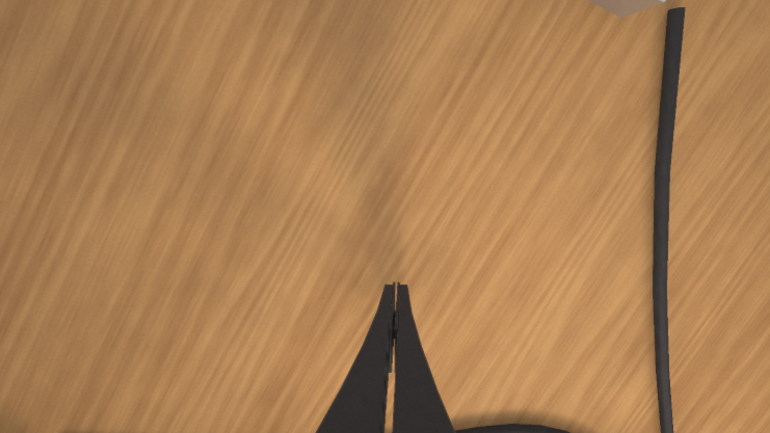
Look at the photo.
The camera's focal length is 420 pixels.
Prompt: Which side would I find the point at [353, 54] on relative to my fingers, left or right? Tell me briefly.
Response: The point at [353, 54]? left.

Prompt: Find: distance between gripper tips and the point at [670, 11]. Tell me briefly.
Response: Around 141 millimeters to the point at [670, 11].

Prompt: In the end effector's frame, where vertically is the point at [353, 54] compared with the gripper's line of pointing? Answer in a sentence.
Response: You need 83 millimeters up.

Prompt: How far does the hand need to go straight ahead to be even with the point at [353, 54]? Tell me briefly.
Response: Estimated 19 millimeters.

